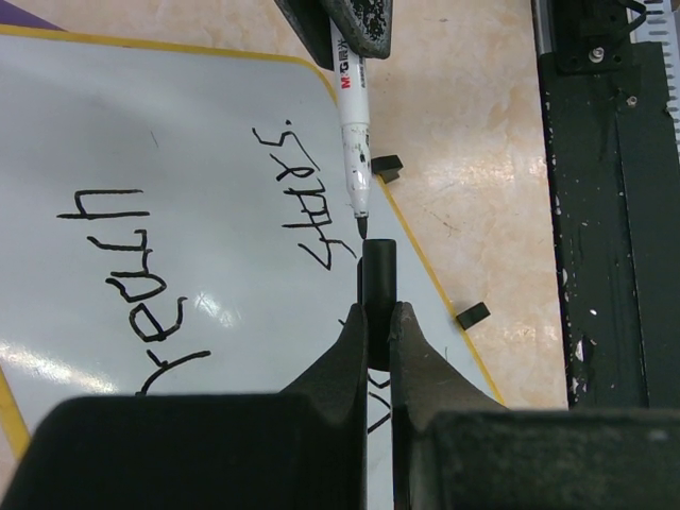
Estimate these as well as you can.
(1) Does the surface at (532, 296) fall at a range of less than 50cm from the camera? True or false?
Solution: true
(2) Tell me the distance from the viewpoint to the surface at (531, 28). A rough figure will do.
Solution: 42cm or so.
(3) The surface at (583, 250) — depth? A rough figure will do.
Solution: Approximately 39cm.
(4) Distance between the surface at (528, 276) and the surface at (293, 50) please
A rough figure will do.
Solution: It's about 30cm.
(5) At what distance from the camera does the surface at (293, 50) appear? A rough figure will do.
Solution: Maybe 44cm.
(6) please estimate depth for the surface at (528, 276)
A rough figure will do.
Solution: 39cm, roughly.
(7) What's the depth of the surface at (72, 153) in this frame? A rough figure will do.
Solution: 24cm from the camera.
